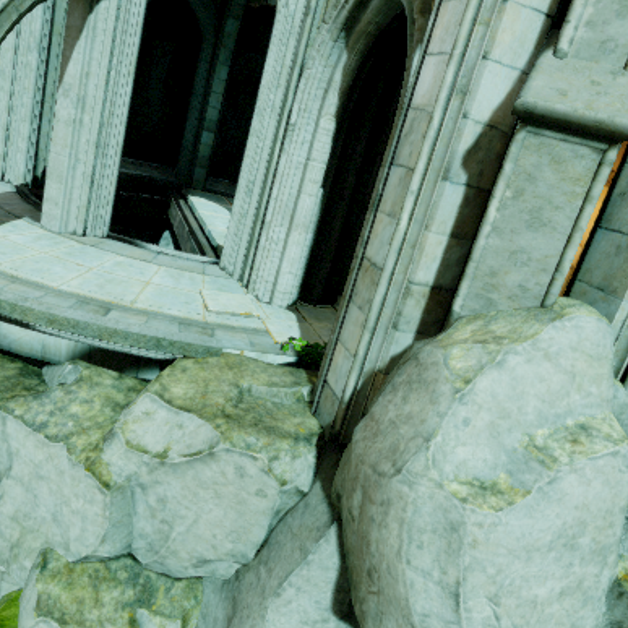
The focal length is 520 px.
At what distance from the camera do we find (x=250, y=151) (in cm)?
879

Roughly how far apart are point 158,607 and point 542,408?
14.4 ft

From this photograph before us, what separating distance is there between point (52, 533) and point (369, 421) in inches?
148

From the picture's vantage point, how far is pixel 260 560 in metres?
5.17

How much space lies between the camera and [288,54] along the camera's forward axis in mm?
7926

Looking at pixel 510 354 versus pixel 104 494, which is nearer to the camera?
pixel 510 354

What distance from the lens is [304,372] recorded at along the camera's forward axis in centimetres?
662

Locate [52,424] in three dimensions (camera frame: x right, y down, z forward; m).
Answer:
(-2.82, 1.17, 5.65)

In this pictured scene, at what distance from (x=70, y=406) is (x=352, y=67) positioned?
5753mm

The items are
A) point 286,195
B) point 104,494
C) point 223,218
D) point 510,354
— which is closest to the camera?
point 510,354

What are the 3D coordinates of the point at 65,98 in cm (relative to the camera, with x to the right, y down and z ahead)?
(-411, -358, 825)

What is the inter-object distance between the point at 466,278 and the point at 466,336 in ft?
1.67

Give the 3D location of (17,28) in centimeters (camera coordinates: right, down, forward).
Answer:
(-609, -587, 1010)

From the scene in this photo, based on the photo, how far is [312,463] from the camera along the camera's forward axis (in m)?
5.23

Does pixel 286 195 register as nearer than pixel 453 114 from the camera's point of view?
No

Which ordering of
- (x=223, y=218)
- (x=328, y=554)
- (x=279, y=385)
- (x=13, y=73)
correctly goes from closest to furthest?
1. (x=328, y=554)
2. (x=279, y=385)
3. (x=13, y=73)
4. (x=223, y=218)

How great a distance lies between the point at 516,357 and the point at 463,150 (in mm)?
1829

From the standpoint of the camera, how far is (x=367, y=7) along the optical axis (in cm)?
647

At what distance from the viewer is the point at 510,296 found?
4.12 m

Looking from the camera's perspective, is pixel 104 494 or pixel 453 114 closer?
pixel 453 114

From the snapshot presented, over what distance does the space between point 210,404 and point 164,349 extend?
3.69 feet

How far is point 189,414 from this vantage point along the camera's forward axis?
539cm

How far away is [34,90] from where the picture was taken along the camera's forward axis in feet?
34.6
